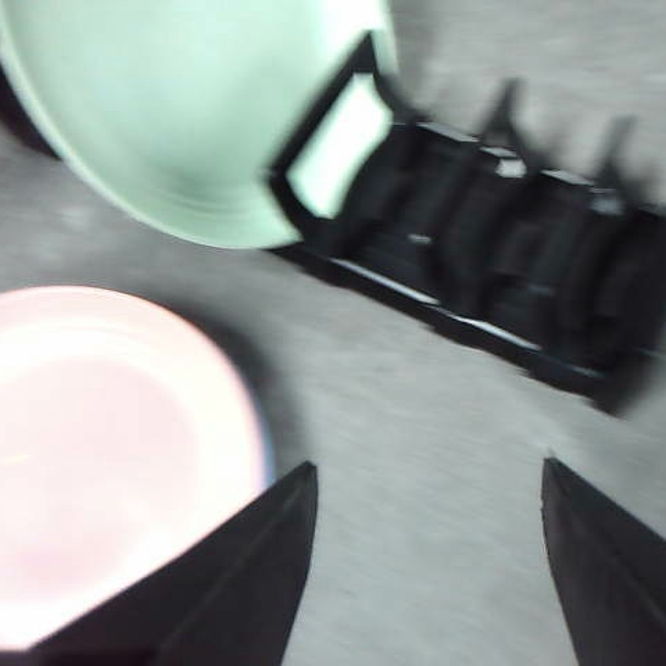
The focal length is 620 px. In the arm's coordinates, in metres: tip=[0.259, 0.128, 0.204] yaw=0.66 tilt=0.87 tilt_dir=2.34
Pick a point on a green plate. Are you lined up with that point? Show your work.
Green plate: at (168, 100)
Spot straight below the gripper: (478, 585)
Offset right in the image: about -0.138 m
Offset up in the image: about 0.209 m
Image right, in the arm's axes = (cos(yaw), sin(yaw)) = (cos(0.66), sin(0.66)) = (0.790, 0.613)
Image up, in the arm's axes = (-sin(yaw), cos(yaw)) = (-0.613, 0.790)
Move = offset right * image right + offset up * image up = -0.138 * (0.790, 0.613) + 0.209 * (-0.613, 0.790) = (-0.237, 0.081) m
Goal = tip + move = (0.259, 0.128) + (-0.237, 0.081) = (0.022, 0.209) m
Distance to move = sqrt((-0.237)^2 + 0.081^2) = 0.250 m
Lined up (within 0.02 m)? 0.250 >= 0.02, so no
